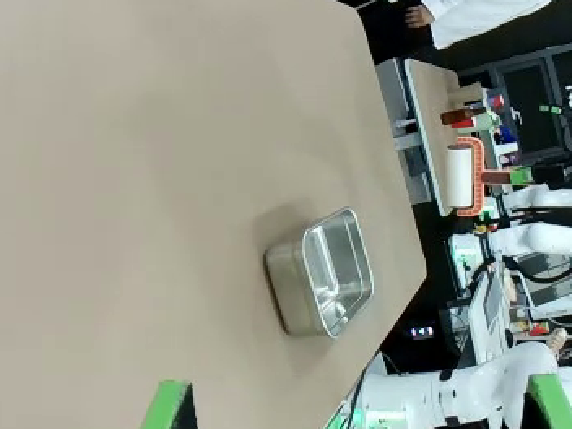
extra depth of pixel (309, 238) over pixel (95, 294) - 0.280 m
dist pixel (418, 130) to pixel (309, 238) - 1.529 m
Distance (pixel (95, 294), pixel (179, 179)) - 0.159 m
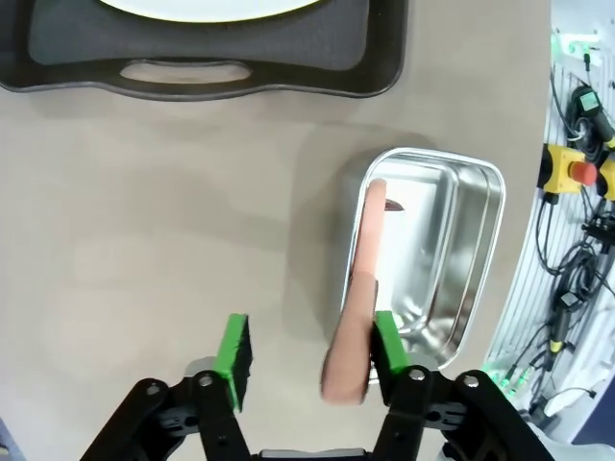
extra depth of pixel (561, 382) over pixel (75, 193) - 0.514 m
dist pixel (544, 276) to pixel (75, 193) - 0.761 m
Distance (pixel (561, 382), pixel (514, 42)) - 0.908 m
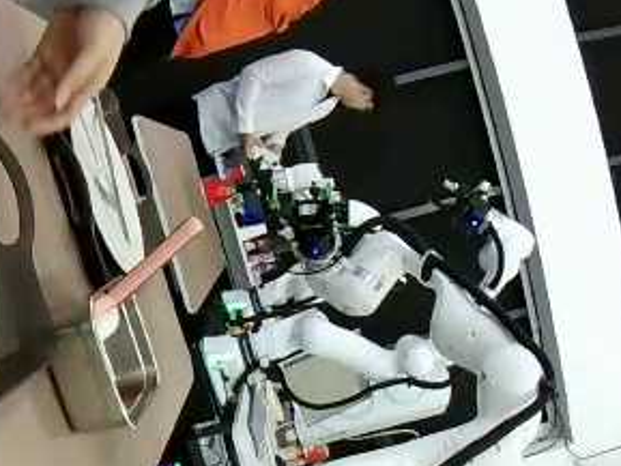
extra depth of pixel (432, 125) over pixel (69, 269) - 4.109 m
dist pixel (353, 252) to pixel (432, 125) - 3.578 m
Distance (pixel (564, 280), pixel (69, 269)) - 4.342 m
